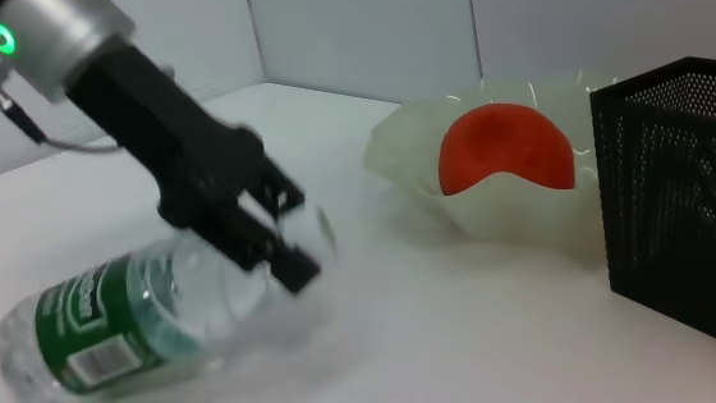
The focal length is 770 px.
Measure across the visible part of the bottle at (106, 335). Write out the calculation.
Actual size ≈ 15.1 cm
Endpoints: (4, 378), (268, 269)
Apparent size = sqrt((268 - 4)^2 + (378 - 269)^2) = 286 px
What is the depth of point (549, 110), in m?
0.592
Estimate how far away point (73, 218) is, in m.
0.676
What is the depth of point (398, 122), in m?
0.576
